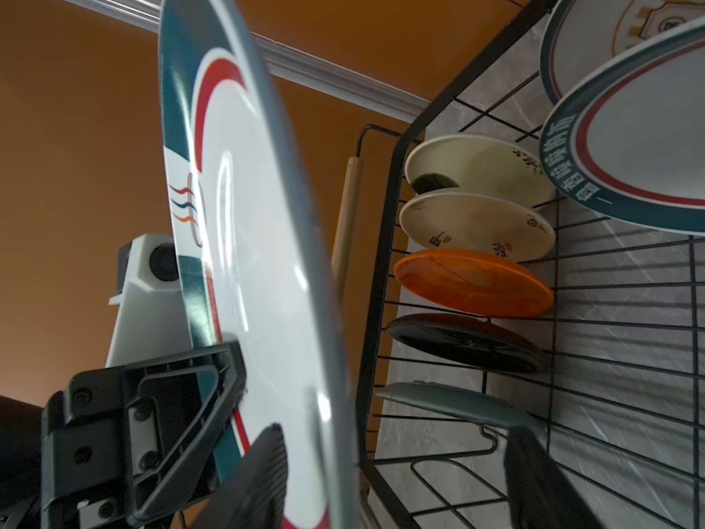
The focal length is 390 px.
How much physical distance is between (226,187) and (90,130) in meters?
0.662

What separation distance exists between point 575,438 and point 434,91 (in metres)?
0.633

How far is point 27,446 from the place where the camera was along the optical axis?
249 millimetres

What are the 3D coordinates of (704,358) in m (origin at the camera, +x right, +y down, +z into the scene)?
(0.227, 0.057, 0.231)

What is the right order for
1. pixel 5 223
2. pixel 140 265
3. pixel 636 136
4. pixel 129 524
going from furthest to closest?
pixel 5 223, pixel 140 265, pixel 129 524, pixel 636 136

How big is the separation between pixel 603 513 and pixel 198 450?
0.291 m

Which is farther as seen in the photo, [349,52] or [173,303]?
[349,52]

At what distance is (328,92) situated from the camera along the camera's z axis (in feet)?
2.528

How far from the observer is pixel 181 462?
0.188 m

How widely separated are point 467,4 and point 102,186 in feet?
2.064

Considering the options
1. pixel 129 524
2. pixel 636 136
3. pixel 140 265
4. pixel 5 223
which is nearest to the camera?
pixel 636 136

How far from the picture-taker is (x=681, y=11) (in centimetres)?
15.5

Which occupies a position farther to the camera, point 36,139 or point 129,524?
point 36,139

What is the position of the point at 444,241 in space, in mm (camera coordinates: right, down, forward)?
(105, -26, 428)

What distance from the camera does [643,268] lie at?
278 millimetres

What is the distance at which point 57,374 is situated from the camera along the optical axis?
2.208 feet

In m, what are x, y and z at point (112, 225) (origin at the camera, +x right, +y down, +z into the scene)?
(-0.382, -0.065, 0.686)

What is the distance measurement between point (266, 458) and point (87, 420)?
16.3 centimetres

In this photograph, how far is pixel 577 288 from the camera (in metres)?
0.331

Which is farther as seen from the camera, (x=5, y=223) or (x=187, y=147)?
(x=5, y=223)

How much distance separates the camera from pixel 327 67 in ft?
2.422

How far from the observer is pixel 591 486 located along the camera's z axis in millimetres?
302

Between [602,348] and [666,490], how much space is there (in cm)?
9.5
